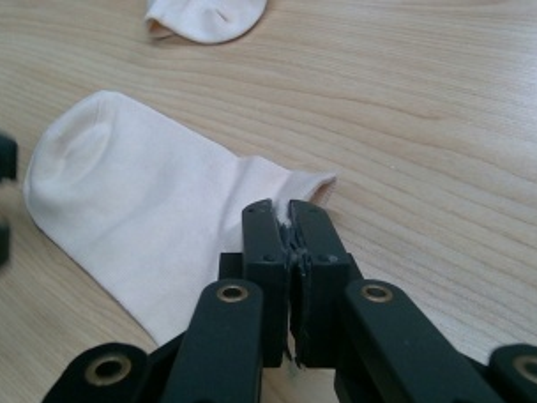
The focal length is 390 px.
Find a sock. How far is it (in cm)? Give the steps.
Position in the image: (211, 22)
Endpoints: (147, 22), (255, 22)
Size in the image = 255 − 147 = 108 px
Physical size ≈ 6.7 cm
Distance = focal length × physical size / size in the image = 390 × 6.7 / 108 = 24.2 cm
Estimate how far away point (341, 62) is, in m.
0.20
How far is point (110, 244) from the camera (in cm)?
16.7
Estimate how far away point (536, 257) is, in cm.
13.2
